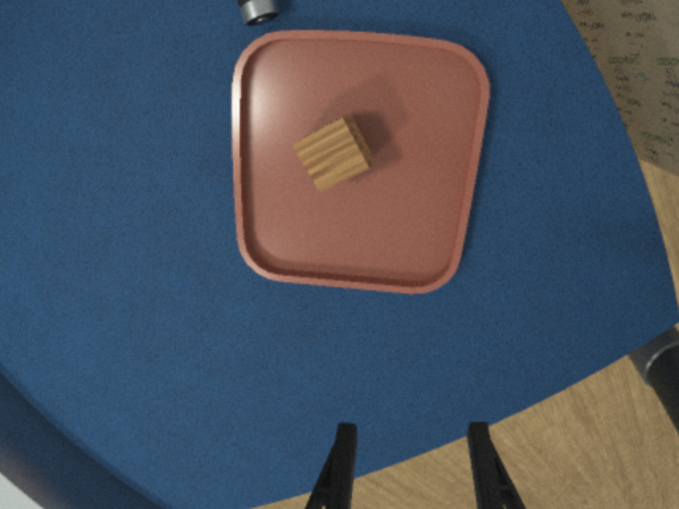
**Question:** how far in front of the tool tip is the tray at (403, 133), along the approach
**Answer:** 26.9 cm

**Question:** how far in front of the tool tip is the block, along the approach
**Answer:** 22.2 cm

**Question:** how far in front of the tool tip is the point at (389, 355), along the approach
**Answer:** 27.6 cm

**Question:** how far in front of the tool tip is the point at (600, 105), along the approach
**Answer:** 27.1 cm

**Question:** how far in front of the tool tip is the point at (494, 381), along the approach
**Answer:** 27.7 cm

**Question:** Before grasping the block, what lateral and vertical alignment move is needed?
**Answer:** Left 5.8 cm / up 5.8 cm

**Question:** Should the TCP slide left or right to align with the point at (600, 105)?
**Answer:** Right

